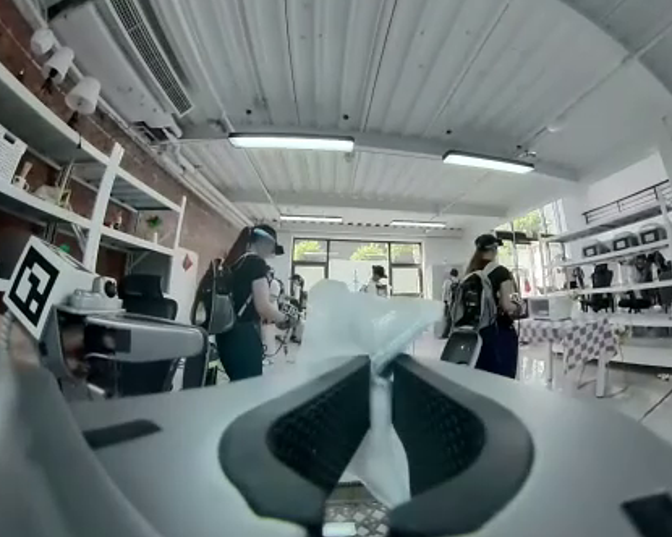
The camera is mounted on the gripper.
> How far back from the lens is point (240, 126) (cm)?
250.1 centimetres.
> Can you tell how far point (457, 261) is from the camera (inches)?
173.8 inches.
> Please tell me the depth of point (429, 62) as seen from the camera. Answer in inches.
56.8 inches.
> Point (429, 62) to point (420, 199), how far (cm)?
295.1 centimetres.
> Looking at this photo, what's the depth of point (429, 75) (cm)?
157.3 centimetres.
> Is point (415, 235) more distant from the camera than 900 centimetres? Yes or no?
No.
